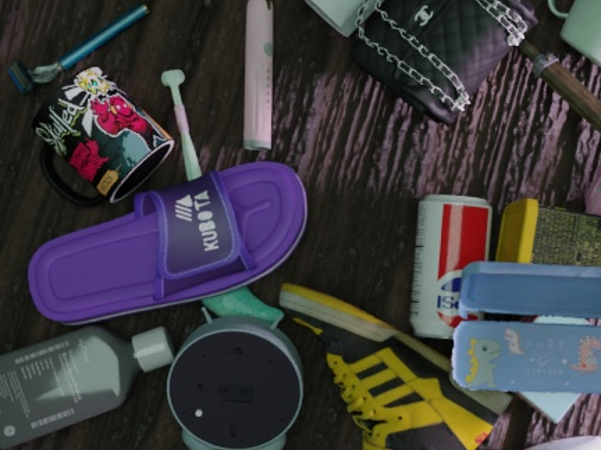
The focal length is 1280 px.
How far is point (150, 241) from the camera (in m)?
1.110
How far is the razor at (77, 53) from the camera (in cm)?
120.5
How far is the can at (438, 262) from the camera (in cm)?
120.2
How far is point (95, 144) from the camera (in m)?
1.139
